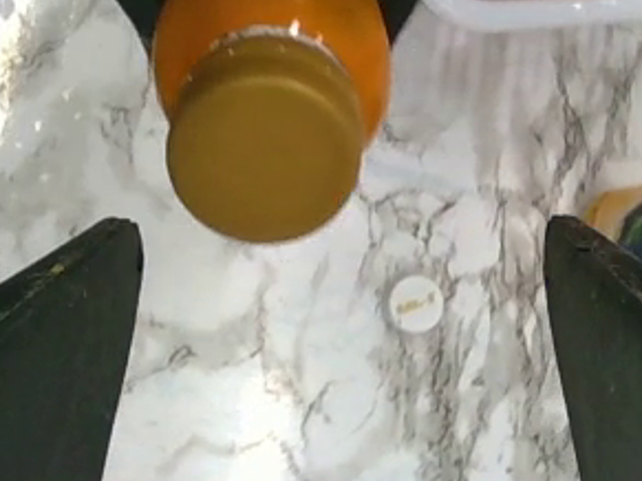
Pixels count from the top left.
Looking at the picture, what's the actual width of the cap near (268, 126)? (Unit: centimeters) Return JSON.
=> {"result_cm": 3.8}
